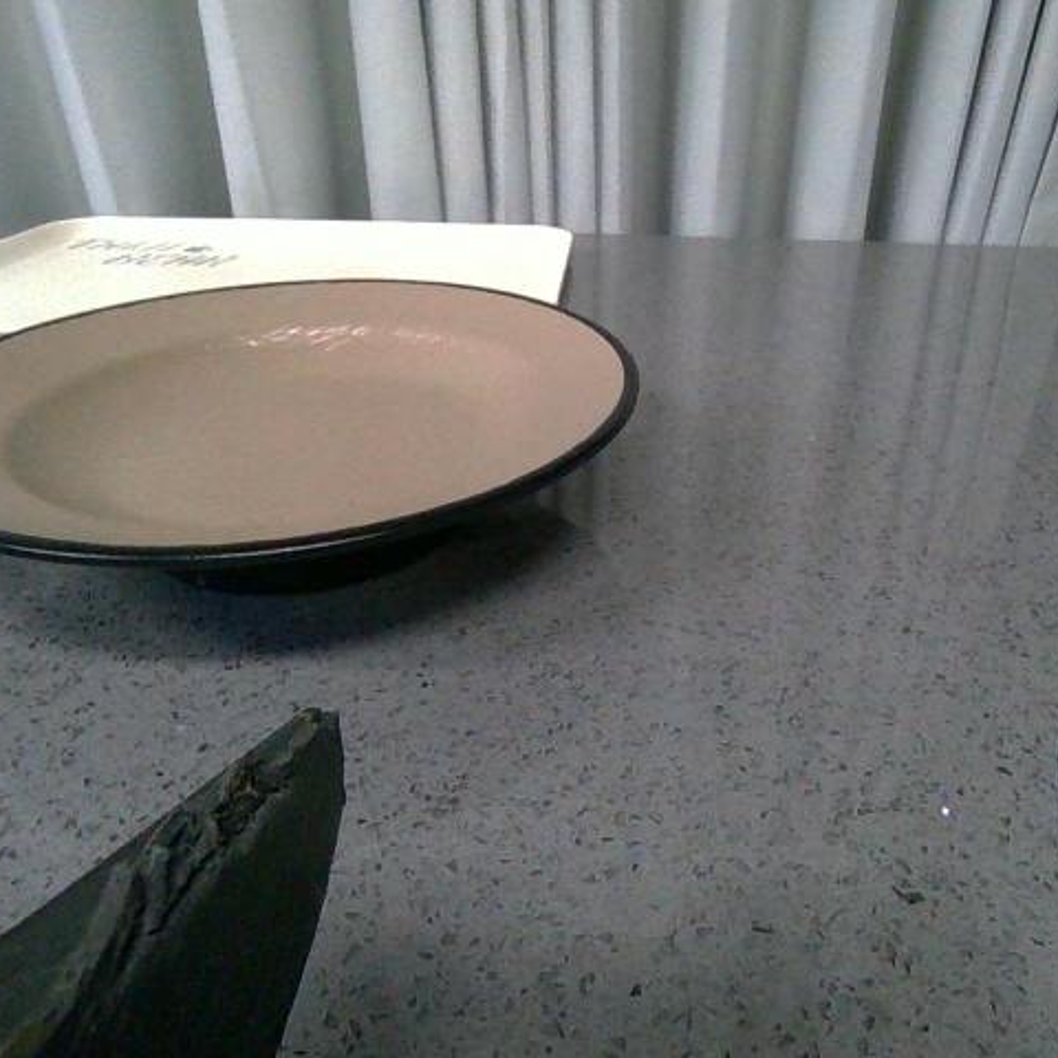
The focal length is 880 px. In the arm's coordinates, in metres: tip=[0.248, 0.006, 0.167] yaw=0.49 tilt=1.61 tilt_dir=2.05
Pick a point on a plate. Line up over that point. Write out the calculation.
Plate: pixel (274, 419)
Going straight down, the gripper lands: below the image
Gap right in the image ~ -0.127 m
Gap up in the image ~ 0.215 m
Image right, in the arm's axes = (cos(yaw), sin(yaw)) = (cos(0.49), sin(0.49)) = (0.882, 0.471)
Image up, in the arm's axes = (-sin(yaw), cos(yaw)) = (-0.471, 0.882)
Move = gap right * image right + gap up * image up = -0.127 * (0.882, 0.471) + 0.215 * (-0.471, 0.882) = (-0.213, 0.130) m
Goal = tip + move = (0.248, 0.006) + (-0.213, 0.130) = (0.035, 0.136) m
Distance to move = sqrt((-0.213)**2 + 0.130**2) = 0.250 m
Lined up to begin with (within 0.02 m)? 0.250 >= 0.02, so no
